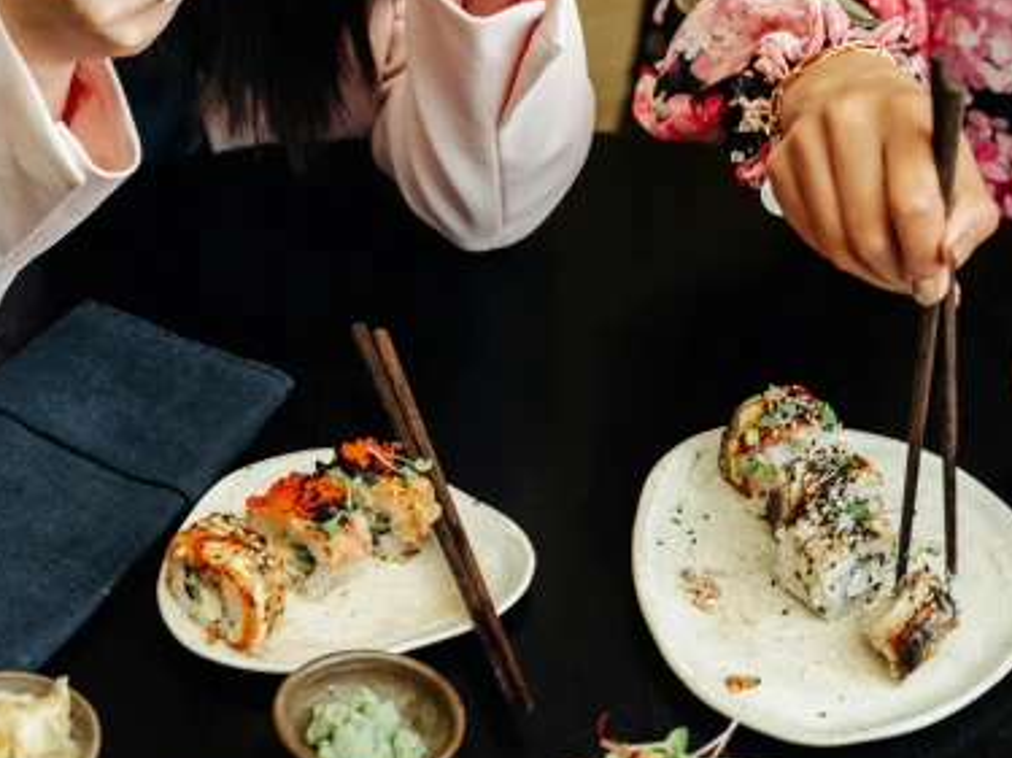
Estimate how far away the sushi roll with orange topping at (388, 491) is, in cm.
146.1
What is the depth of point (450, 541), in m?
1.44
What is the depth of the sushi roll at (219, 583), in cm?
139.6
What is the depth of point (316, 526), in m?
1.44
